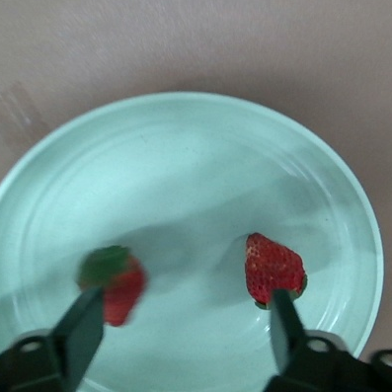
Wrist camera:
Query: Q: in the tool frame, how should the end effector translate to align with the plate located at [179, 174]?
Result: Shift 0.5 cm left and 5.2 cm up.
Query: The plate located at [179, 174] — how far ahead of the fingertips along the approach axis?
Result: Approximately 3.2 cm.
